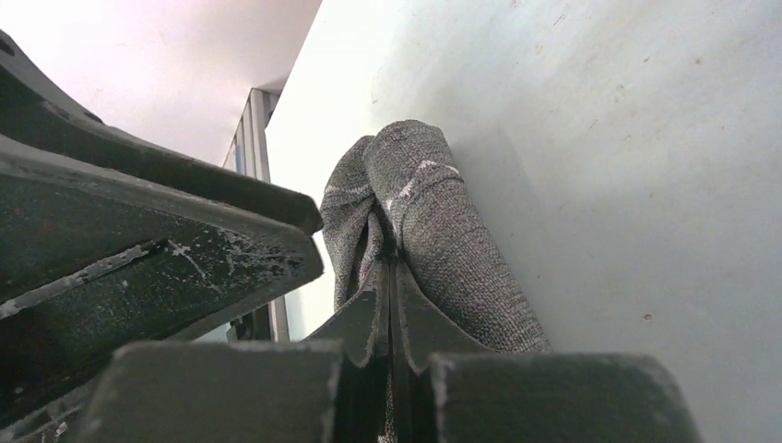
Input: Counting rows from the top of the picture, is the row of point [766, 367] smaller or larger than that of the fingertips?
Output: larger
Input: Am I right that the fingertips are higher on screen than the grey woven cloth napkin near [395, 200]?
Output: no
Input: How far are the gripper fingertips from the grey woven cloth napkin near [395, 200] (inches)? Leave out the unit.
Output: 1.4
